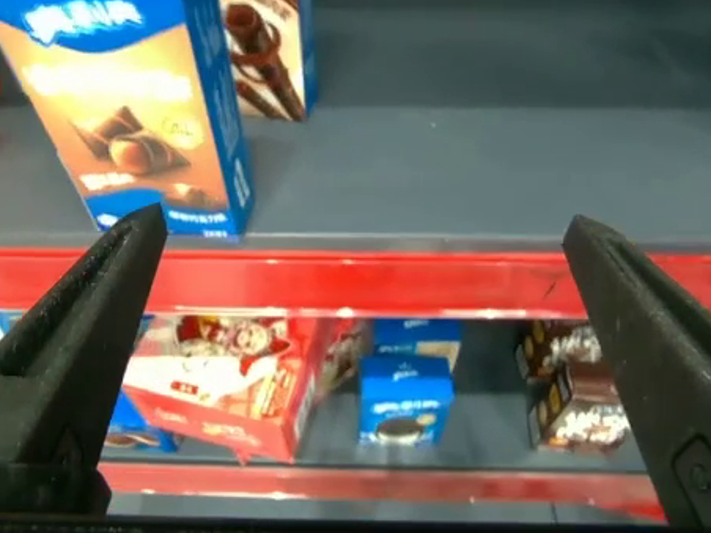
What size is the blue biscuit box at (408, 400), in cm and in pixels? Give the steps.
Actual span ≈ 9.7 cm
Endpoints: (361, 400), (452, 400)
Span in pixels = 452 − 361 = 91 px
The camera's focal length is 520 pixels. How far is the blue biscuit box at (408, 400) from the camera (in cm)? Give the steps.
Distance = focal length × actual span ÷ span in pixels = 520 × 9.7 ÷ 91 = 55.4 cm
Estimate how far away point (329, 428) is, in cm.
64.4
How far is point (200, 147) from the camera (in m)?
0.25
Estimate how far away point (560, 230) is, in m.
0.31
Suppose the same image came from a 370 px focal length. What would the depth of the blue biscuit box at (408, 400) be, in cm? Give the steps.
Distance = focal length × actual span ÷ span in pixels = 370 × 9.7 ÷ 91 = 39.4 cm
